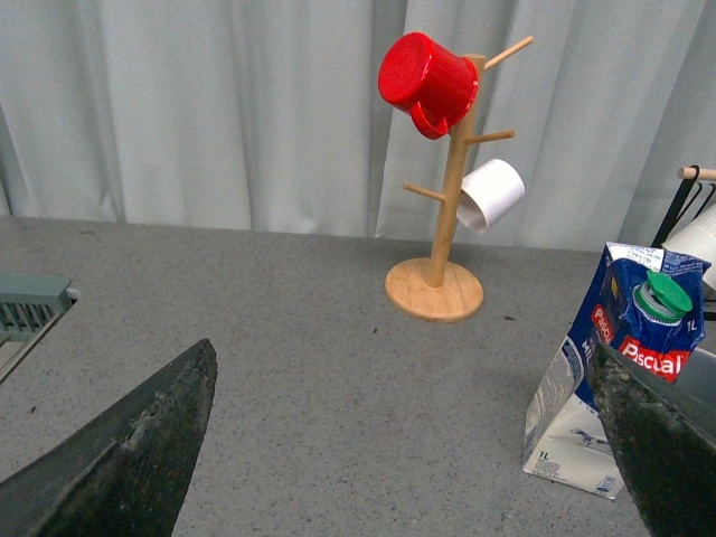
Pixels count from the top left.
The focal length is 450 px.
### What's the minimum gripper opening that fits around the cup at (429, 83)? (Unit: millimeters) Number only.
91

